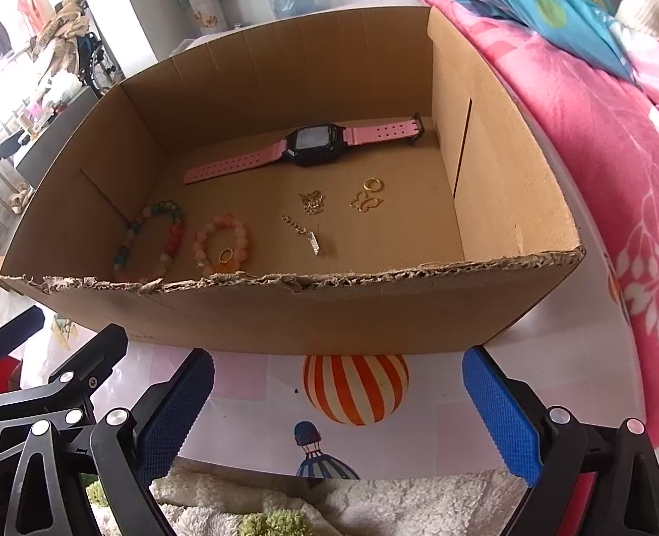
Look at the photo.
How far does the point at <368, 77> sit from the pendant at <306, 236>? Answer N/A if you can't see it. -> Around 148 mm.
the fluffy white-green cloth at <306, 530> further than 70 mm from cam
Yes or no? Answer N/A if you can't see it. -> Yes.
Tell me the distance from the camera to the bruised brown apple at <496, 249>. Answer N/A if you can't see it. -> N/A
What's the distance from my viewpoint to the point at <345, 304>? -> Around 93 mm.
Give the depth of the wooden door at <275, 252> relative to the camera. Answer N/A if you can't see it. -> N/A
